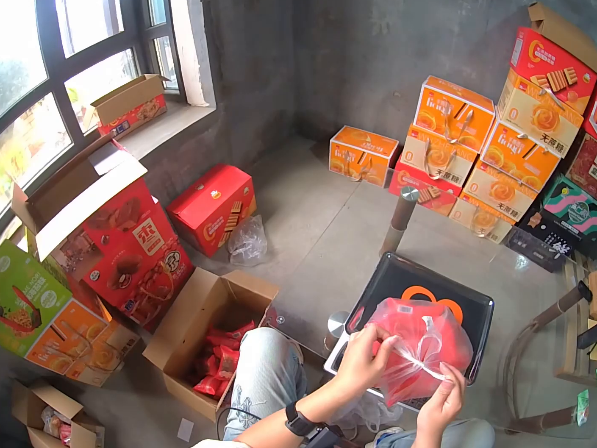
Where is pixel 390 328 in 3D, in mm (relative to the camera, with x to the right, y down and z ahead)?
(165, 191, 427)

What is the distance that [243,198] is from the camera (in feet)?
4.482

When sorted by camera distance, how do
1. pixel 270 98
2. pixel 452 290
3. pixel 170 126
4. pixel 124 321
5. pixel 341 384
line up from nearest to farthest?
pixel 341 384, pixel 452 290, pixel 124 321, pixel 170 126, pixel 270 98

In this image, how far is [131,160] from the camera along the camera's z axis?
0.634 meters

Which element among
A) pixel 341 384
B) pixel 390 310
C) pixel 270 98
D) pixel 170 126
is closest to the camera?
pixel 341 384

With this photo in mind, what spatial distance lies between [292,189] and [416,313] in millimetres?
1228

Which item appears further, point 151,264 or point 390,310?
point 151,264

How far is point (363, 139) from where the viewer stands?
1.534 m

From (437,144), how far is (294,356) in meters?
1.204

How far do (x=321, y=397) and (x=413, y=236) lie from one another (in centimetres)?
123.1

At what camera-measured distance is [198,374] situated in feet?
2.629

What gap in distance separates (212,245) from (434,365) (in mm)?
1148

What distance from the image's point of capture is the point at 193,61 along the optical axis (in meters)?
1.098

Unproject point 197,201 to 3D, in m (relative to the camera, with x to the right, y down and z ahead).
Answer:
(-0.500, -0.112, 1.219)

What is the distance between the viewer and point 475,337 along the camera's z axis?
0.469m

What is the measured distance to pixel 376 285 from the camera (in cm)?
58.6

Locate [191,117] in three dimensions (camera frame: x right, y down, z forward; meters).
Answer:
(-0.563, -0.554, 1.204)

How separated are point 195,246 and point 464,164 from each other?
1.472 m

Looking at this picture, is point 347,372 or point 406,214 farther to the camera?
point 406,214

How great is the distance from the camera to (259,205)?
1.502m

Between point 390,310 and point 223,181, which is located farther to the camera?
point 223,181

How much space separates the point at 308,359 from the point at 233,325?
1.121 feet

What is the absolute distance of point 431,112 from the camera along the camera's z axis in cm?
110.4
